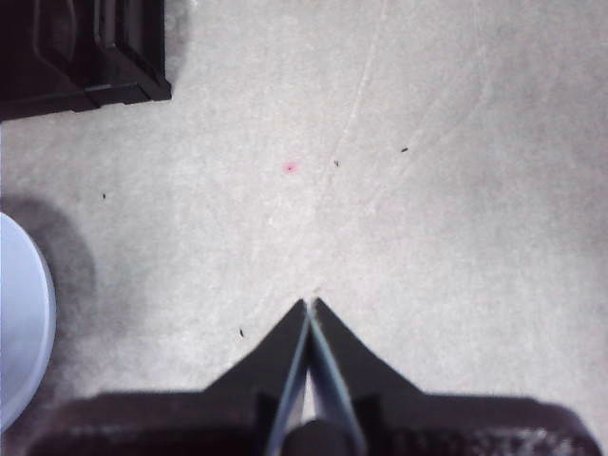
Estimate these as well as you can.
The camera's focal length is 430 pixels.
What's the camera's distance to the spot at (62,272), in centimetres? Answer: It's about 36.2cm away.
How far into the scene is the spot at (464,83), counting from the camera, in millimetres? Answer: Maybe 333mm.
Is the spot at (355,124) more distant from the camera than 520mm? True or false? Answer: false
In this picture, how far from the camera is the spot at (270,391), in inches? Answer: 3.1in.
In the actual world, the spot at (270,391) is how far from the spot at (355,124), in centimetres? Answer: Straight line: 29.0cm.
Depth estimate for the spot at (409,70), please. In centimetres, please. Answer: Approximately 34.1cm.
